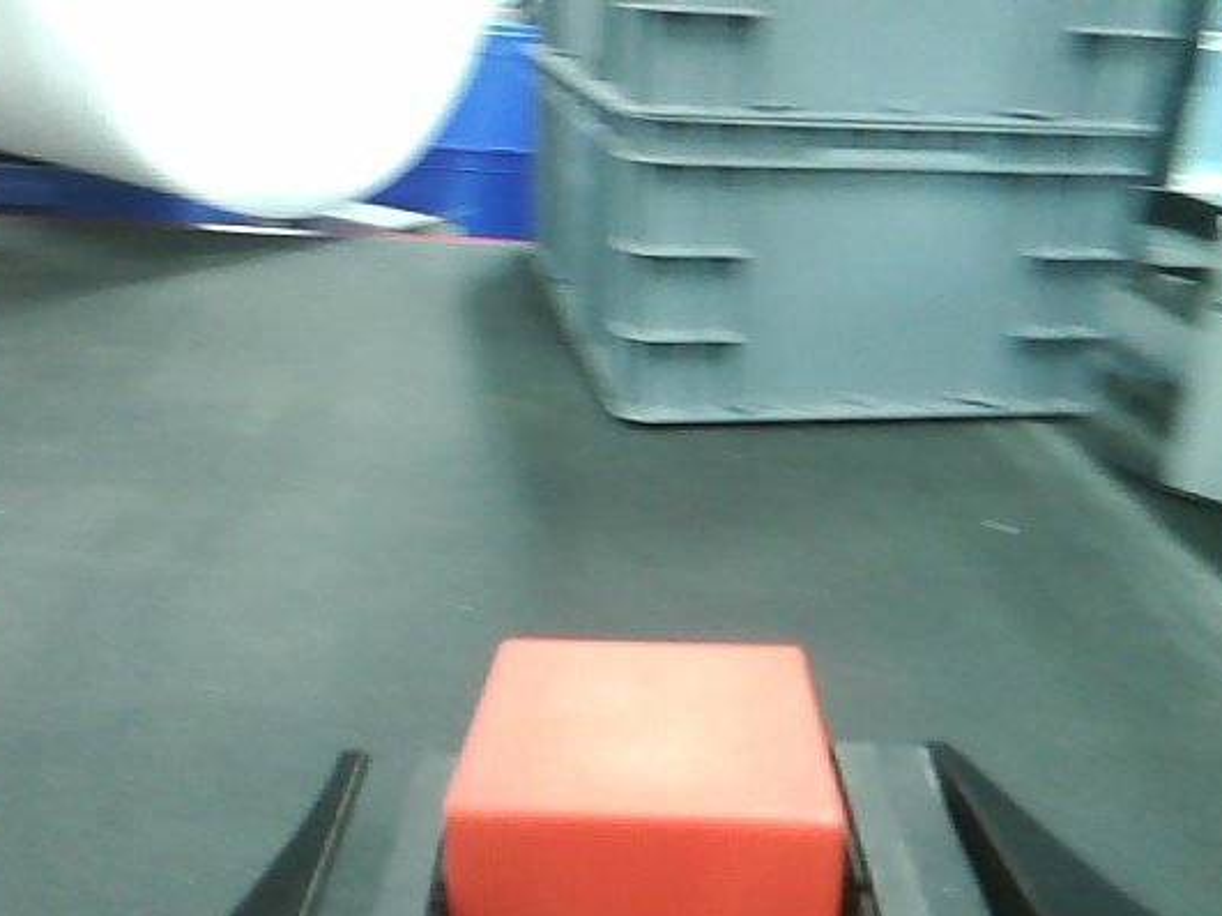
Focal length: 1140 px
Where along the depth axis is the magnetic block at (647, 815), counting from the camera (cm)? Number only.
Answer: 9
Where along the depth axis is the grey crate at (898, 270), counting from the camera (cm)? Number only.
Answer: 87
how long the grey crate at (898, 270) in real life
Use cm. Number only.
Answer: 54
Estimate the grey crate at (898, 270)'s real width, not how big it looks in the image. Use cm. Number only.
Answer: 22
